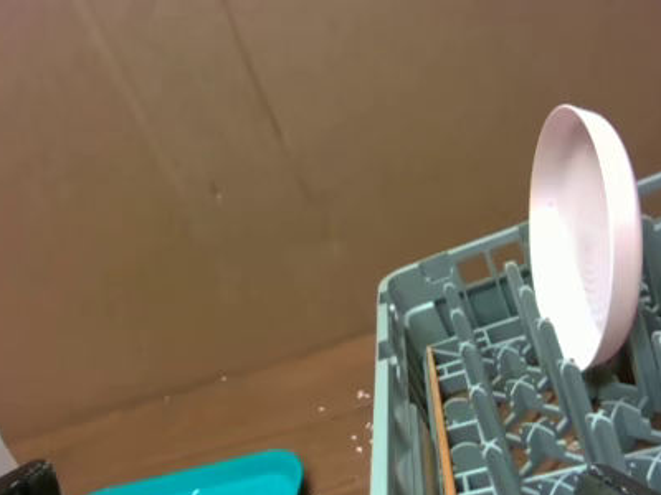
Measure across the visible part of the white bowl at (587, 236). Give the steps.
Physical span ≈ 15.6 cm
Opposite edges: (585, 111), (585, 367)
Span in pixels = 367 - 111 = 256 px
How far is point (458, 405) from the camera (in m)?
0.408
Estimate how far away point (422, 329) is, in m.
0.520
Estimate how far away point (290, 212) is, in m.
0.618
